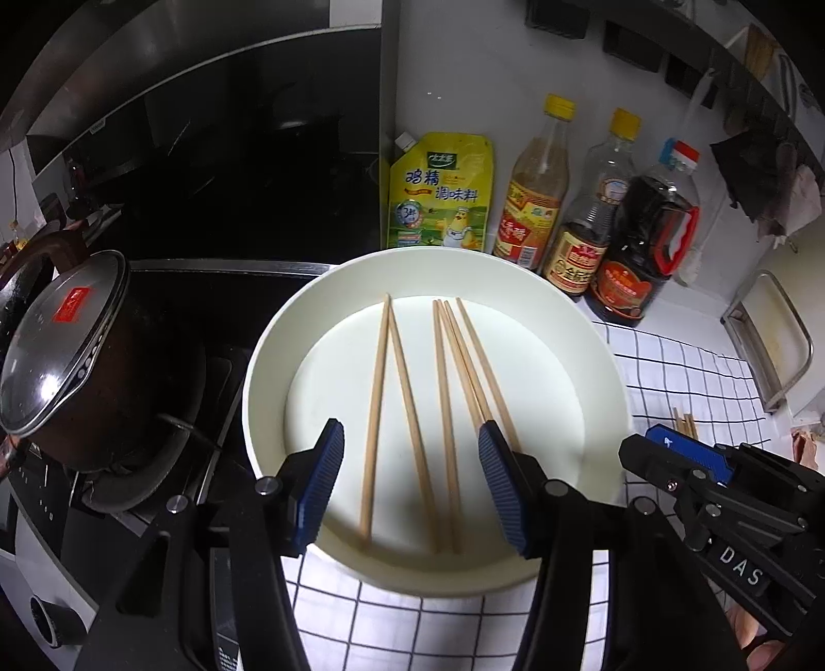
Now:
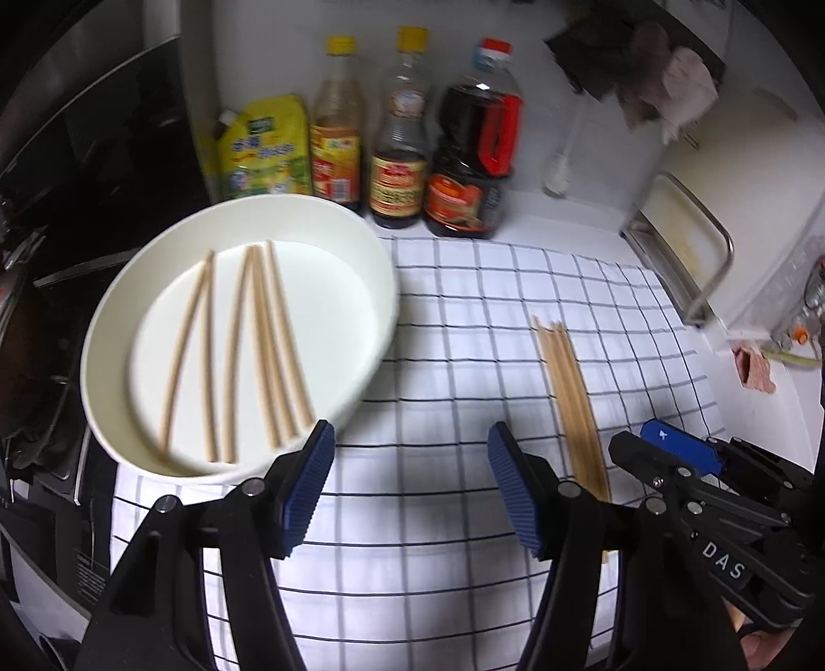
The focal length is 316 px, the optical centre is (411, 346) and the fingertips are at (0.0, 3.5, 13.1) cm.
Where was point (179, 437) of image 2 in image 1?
[380, 512]
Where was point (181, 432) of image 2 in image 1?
[381, 505]
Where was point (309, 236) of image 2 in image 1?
[505, 304]
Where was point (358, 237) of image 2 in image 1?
[569, 319]
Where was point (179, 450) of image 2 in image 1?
[384, 529]
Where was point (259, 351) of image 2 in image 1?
[475, 419]
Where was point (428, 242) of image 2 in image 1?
[602, 327]
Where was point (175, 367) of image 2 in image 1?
[375, 420]
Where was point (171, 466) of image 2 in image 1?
[374, 554]
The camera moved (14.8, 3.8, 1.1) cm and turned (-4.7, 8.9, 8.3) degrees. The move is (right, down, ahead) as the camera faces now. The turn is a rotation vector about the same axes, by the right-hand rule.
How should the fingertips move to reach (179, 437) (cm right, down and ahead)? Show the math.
Same point in image 1: (380, 512)
Lens distortion: too large to triangulate
Depth ≈ 19.3 cm
Right of the camera ≈ -18.3 cm
Down from the camera ≈ 7.2 cm
From the fingertips = (right, down, depth) − fingertips = (-18.3, 7.2, 19.3) − (0.0, 3.5, 13.1) = (-18.3, 3.7, 6.2) cm
Between the fingers? no
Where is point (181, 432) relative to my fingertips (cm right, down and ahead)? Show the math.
Same point in image 1: (381, 505)
Lens distortion: too large to triangulate
Depth ≈ 19.6 cm
Right of the camera ≈ -18.3 cm
Down from the camera ≈ 6.8 cm
From the fingertips = (right, down, depth) − fingertips = (-18.3, 6.8, 19.6) − (0.0, 3.5, 13.1) = (-18.3, 3.3, 6.5) cm
Between the fingers? no
